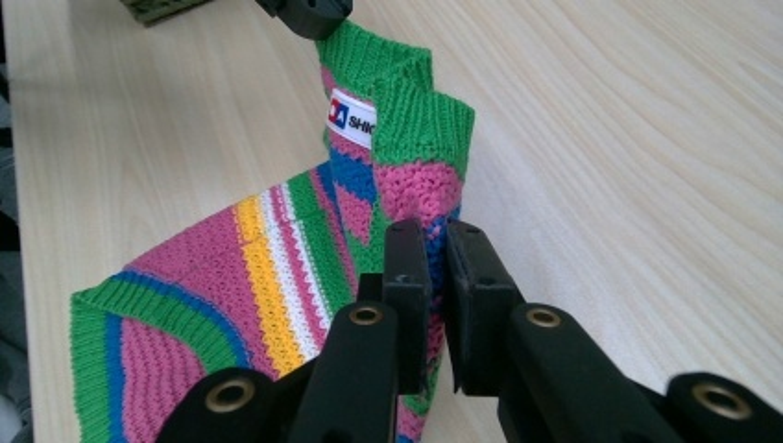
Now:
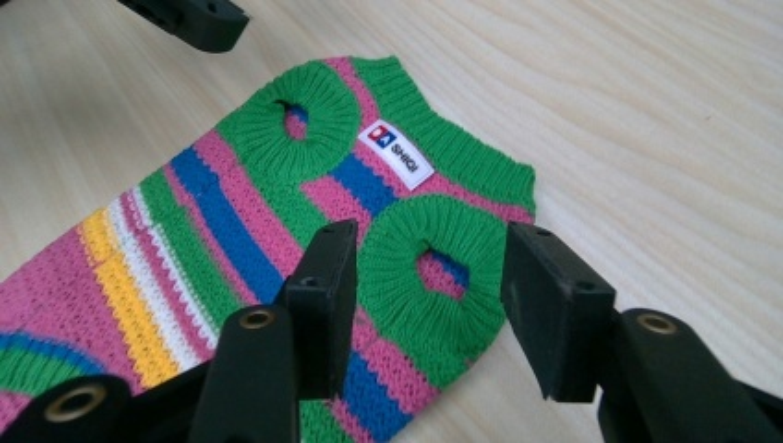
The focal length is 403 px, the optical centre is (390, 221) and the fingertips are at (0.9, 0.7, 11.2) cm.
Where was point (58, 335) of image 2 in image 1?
[205, 294]
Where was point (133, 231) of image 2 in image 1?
[279, 222]
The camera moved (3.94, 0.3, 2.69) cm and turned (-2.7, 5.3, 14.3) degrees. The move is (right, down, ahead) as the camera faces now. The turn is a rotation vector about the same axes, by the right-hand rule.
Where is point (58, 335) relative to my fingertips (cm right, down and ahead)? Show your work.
Match in image 1: (205, 294)
Lens distortion: small
Corrected for the turn = (205, 294) rotated by (2.7, -5.3, -14.3) degrees = (183, 327)
Parallax in x = 183 - 58 = 125 px
Pixels from centre = 183 - 390 = -207 px
Depth = (focal length × move right - pixels from centre × move ahead) / parallax = (403 × 3.94 - (-207) × 2.69) / 125 = (1587.82 - (-556.83)) / 125 = 2144.65 / 125 = 17.2 cm
Right of the camera ≈ -14.4 cm
Down from the camera ≈ 4.9 cm
Offset = (right, down, depth) - fingertips = (-14.4, 4.9, 17.2) - (0.9, 0.7, 11.2) = (-15.3, 4.2, 6.0) cm
Between the fingers? no
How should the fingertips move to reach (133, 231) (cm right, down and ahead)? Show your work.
Match in image 1: (279, 222)
Lens distortion: small
Corrected for the turn = (279, 222) rotated by (2.7, -5.3, -14.3) degrees = (240, 236)
Parallax in x = 240 - 133 = 107 px
Pixels from centre = 240 - 390 = -150 px
Depth = (focal length × move right - pixels from centre × move ahead) / parallax = (403 × 3.94 - (-150) × 2.69) / 107 = (1587.82 - (-403.5)) / 107 = 1991.32 / 107 = 18.6 cm
Right of the camera = (x - centre x) × depth / focal length = (133 - 390) × 18.6 / 403 = -11.9 cm
Down from the camera = (y - centre y) × depth / focal length = (231 - 221) × 18.6 / 403 = 0.5 cm
Offset = (right, down, depth) - fingertips = (-11.9, 0.5, 18.6) - (0.9, 0.7, 11.2) = (-12.8, -0.2, 7.4) cm
Between the fingers? no
